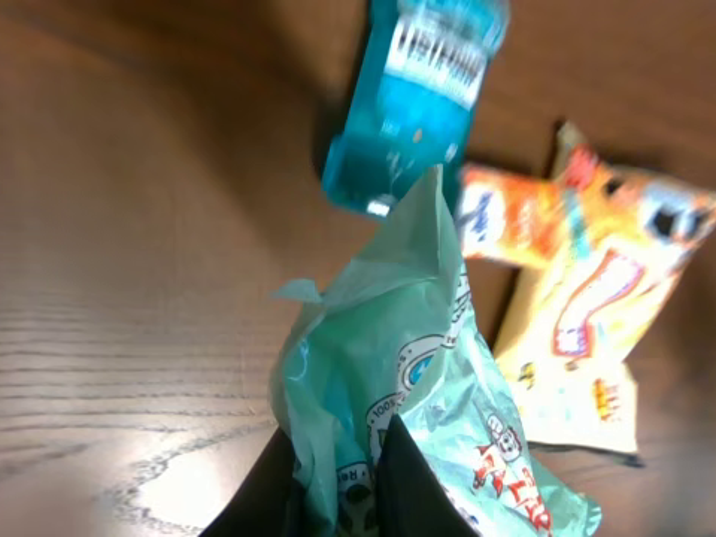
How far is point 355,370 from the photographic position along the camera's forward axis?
77 millimetres

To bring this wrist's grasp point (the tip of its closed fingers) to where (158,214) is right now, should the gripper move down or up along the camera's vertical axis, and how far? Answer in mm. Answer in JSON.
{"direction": "up", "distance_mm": 60}

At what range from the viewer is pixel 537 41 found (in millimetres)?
313

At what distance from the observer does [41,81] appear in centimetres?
20.0

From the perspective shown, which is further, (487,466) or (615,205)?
(615,205)

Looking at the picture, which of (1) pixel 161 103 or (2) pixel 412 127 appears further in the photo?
(2) pixel 412 127

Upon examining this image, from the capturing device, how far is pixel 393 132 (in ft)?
0.791

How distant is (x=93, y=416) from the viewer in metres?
0.233

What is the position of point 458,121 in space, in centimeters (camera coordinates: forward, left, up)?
(25.6, -5.2, 7.7)

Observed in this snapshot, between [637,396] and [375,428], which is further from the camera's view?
[637,396]

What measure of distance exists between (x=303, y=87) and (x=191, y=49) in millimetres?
58

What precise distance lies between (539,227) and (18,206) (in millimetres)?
274

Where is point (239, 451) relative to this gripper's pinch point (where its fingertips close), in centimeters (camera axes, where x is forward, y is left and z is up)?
(17.6, 6.1, -7.0)

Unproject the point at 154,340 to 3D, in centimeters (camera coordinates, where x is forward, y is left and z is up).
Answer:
(24.0, 10.4, -3.7)

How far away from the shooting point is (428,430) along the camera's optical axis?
8.5cm

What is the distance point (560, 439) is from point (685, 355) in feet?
0.607

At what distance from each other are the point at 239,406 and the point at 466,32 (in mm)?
231

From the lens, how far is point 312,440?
0.070 meters

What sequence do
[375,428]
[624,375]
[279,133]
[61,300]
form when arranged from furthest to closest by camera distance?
[624,375]
[279,133]
[61,300]
[375,428]

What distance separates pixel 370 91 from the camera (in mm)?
238

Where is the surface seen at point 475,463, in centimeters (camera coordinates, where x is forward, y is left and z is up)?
(9.2, -2.2, -3.7)

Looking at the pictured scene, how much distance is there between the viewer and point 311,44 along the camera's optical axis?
0.819 ft

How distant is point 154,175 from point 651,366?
16.46 inches

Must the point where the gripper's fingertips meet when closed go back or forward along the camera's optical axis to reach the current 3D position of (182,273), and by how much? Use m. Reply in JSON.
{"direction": "forward", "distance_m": 0.146}

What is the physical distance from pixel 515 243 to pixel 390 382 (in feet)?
0.753

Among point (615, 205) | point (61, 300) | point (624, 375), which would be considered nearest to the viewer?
point (61, 300)

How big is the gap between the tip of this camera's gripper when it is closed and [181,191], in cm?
17.6
